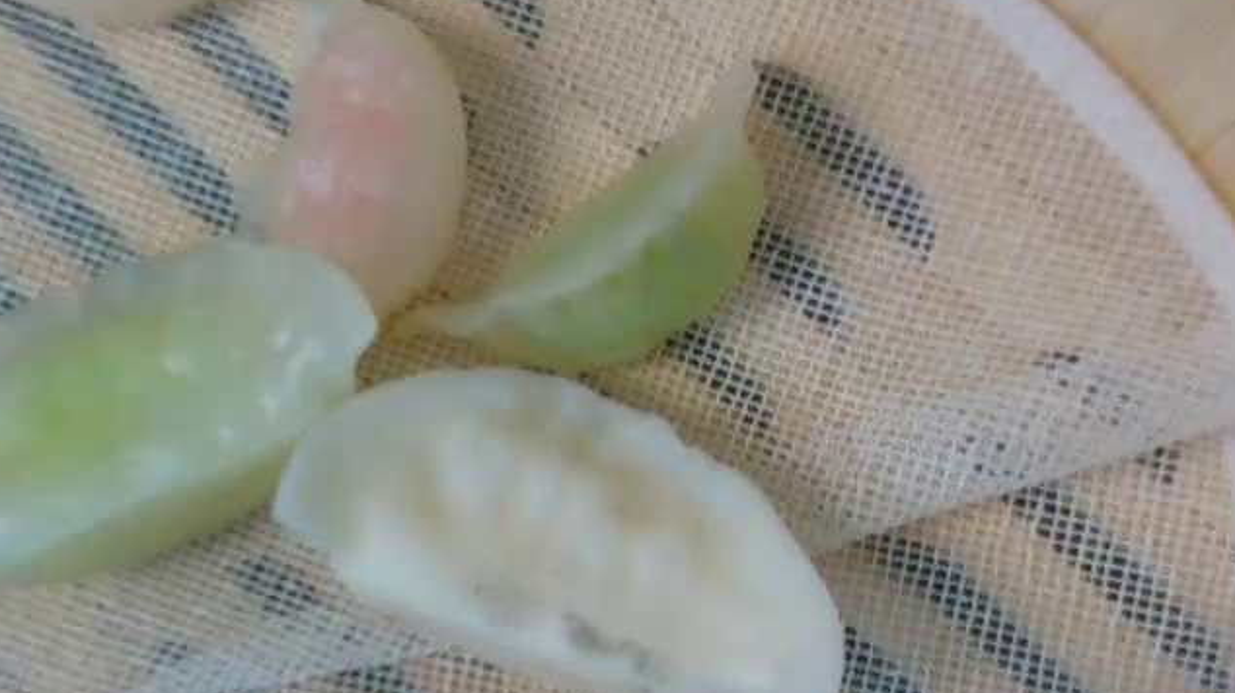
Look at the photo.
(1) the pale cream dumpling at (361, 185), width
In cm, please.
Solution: It measures about 2.0 centimetres.
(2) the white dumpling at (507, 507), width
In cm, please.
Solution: It measures about 3.1 centimetres.
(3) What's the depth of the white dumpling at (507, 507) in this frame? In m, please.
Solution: Maybe 0.191 metres.
